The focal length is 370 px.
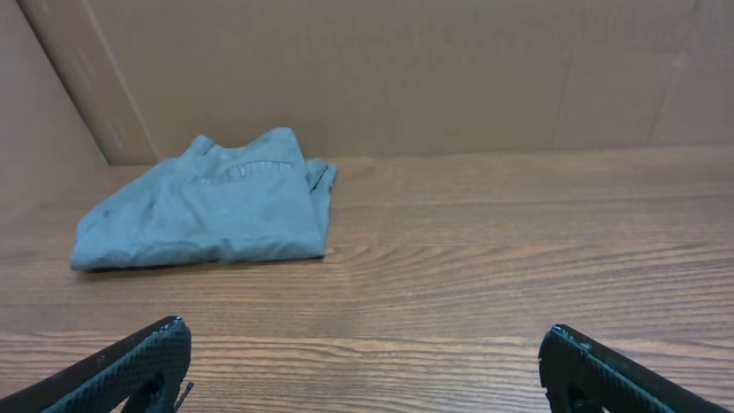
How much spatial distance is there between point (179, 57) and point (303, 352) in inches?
18.83

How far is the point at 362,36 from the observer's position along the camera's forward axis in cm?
51.1

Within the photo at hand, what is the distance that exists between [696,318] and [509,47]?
15.00 inches

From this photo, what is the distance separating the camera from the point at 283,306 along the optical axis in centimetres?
33.7

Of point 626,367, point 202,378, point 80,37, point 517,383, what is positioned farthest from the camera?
point 80,37

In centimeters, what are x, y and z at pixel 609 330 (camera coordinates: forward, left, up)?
(28.9, -18.9, -9.7)

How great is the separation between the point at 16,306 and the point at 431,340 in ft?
1.32

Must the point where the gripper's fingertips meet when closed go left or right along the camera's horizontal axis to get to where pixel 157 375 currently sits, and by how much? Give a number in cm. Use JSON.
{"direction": "left", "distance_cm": 4.6}

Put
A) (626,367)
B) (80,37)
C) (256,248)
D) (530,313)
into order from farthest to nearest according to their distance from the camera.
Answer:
(80,37) → (256,248) → (530,313) → (626,367)

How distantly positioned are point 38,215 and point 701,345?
2.515ft

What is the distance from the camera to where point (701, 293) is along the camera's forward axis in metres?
0.31

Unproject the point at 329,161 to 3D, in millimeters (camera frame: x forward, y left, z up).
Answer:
(608, 62, 75)

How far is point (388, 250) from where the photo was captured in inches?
15.59

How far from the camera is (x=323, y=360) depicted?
0.28 metres

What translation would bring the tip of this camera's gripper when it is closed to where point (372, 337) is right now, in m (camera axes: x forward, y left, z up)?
(0.204, -0.004, -0.071)

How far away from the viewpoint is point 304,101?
56.9 cm

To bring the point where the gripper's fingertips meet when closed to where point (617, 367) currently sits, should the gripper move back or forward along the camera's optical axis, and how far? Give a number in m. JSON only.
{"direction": "back", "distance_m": 0.026}

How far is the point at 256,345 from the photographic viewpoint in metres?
0.30

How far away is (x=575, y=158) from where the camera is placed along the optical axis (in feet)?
1.81

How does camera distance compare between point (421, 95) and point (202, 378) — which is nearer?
point (202, 378)

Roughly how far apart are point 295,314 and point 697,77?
623mm

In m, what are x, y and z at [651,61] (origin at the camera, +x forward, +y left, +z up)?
(0.507, -0.391, 0.201)

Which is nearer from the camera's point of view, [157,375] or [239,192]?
[157,375]

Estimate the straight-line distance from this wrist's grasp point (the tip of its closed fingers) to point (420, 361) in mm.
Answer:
204

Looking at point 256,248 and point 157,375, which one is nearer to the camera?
point 157,375

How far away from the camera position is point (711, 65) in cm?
50.6

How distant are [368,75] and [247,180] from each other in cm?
23.1
